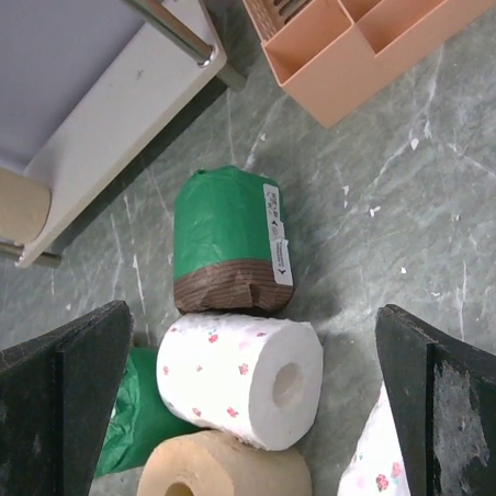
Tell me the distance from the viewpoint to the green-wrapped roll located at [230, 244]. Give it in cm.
Close to 38.7 cm.

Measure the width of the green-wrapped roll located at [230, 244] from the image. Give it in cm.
11.0 cm, roughly.

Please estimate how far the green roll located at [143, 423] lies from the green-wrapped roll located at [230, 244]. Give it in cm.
Straight line: 17.9 cm.

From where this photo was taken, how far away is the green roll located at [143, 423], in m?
It's roughly 0.386 m from the lens.

